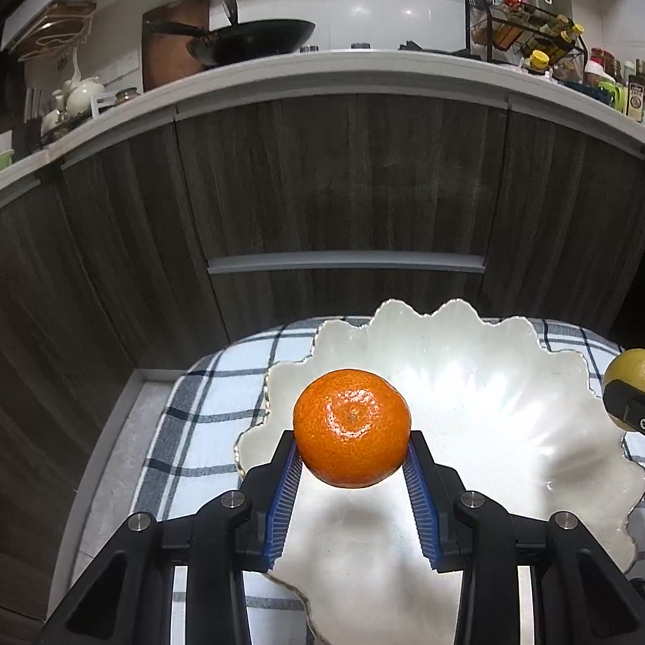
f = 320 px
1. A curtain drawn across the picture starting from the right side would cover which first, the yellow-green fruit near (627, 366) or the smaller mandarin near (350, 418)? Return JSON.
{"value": "the yellow-green fruit"}
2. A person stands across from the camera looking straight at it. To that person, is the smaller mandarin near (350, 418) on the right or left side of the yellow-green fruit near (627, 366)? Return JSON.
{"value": "right"}
